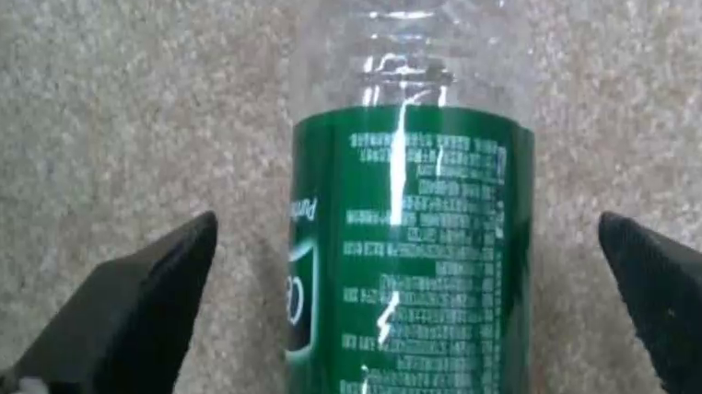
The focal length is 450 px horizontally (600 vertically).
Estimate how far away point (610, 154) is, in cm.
15.6
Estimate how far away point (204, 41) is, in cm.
15.3
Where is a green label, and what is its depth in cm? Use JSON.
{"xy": [411, 198], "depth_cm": 9.1}
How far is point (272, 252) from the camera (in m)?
0.150
